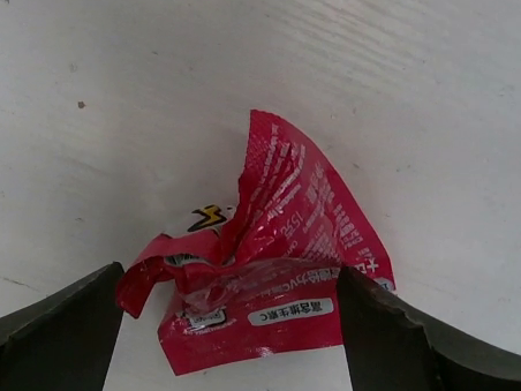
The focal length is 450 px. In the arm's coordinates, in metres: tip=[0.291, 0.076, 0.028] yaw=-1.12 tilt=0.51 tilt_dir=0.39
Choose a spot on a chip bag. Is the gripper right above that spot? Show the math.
Chip bag: at (255, 265)
Spot straight below the gripper: (230, 277)
Gap right in the picture ≈ 0.007 m
Gap up in the picture ≈ 0.018 m
Picture right, in the arm's axes = (cos(yaw), sin(yaw)) = (cos(-1.12), sin(-1.12)) = (0.436, -0.900)
Picture up, in the arm's axes = (-sin(yaw), cos(yaw)) = (0.900, 0.436)
Move = gap right × picture right + gap up × picture up = 0.007 × (0.436, -0.900) + 0.018 × (0.900, 0.436) = (0.019, 0.002) m
New position = tip + move = (0.291, 0.076) + (0.019, 0.002) = (0.310, 0.078) m
Length of the move = √(0.019² + 0.002²) = 0.019 m
Lined up (within 0.02 m)? 0.019 < 0.02, so yes
